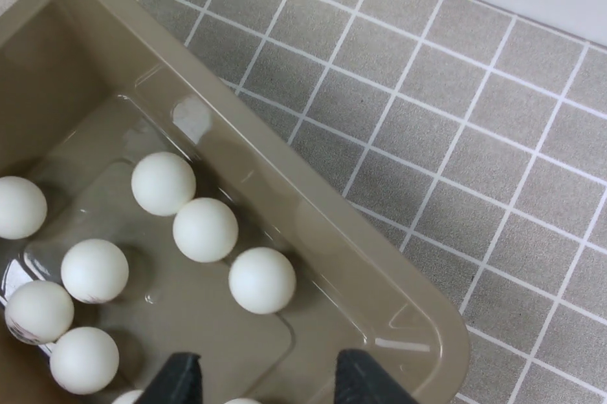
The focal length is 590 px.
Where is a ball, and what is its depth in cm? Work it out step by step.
Position in the image: (85, 351)
Edge pixels: (50, 361), (118, 361)
Apparent size = 118 - 50 = 68 px
Actual size ≈ 3.9 cm
Depth = focal length × actual size / apparent size = 590 × 3.9 / 68 = 33.8 cm
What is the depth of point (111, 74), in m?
0.382
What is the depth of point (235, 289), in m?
0.344
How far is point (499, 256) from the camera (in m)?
0.369
